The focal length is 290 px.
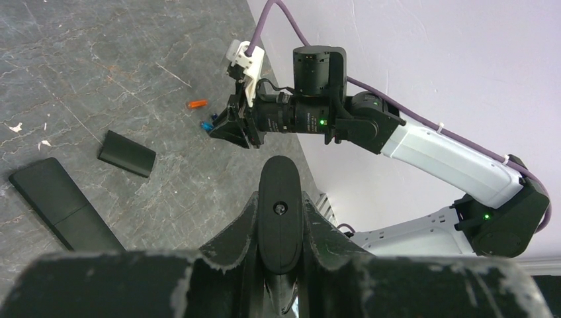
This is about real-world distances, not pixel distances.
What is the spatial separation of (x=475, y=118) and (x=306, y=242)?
747mm

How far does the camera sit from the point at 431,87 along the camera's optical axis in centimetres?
68.5

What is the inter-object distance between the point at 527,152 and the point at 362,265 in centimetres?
83.1

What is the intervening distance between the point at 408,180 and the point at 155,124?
2.098ft

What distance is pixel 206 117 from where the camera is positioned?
1.634 ft

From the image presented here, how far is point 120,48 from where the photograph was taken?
382 mm

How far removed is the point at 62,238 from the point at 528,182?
533mm

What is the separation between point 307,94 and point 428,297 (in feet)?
1.206

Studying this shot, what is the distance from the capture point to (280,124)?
41.4 cm

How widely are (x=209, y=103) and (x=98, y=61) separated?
19.1 centimetres

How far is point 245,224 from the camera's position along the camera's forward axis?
97 mm

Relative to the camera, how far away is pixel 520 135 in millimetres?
648

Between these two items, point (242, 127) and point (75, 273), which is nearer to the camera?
point (75, 273)

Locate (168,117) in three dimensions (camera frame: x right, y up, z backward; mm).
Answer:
(-173, 63, -423)

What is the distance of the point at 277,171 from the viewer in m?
0.099

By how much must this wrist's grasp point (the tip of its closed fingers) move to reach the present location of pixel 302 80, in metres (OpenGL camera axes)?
(0.024, 0.123, -0.227)

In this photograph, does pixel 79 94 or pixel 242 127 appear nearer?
pixel 79 94

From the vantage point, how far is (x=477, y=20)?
61.2cm

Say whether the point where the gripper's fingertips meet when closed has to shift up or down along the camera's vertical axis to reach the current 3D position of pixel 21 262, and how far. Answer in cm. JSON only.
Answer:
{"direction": "down", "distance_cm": 7.0}

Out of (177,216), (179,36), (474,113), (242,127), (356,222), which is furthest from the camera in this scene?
(356,222)

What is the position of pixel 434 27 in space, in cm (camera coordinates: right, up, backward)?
(34.0, 30.2, -64.6)

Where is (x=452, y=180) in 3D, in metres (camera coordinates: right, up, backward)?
(0.232, -0.029, -0.393)

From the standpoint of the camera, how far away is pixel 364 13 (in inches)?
27.16

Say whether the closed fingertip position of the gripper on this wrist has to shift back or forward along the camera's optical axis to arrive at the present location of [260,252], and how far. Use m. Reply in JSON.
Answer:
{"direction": "back", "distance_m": 0.062}

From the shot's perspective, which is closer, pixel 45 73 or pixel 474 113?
pixel 45 73

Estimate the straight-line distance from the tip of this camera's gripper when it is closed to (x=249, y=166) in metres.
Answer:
0.429

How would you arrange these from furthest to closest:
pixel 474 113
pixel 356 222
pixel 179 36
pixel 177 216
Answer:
pixel 356 222, pixel 474 113, pixel 179 36, pixel 177 216
